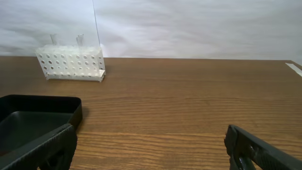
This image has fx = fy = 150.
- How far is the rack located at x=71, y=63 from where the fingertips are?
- 427 millimeters
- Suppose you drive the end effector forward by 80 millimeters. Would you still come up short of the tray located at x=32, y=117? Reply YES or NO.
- YES
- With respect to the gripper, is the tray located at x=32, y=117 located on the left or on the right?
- Left
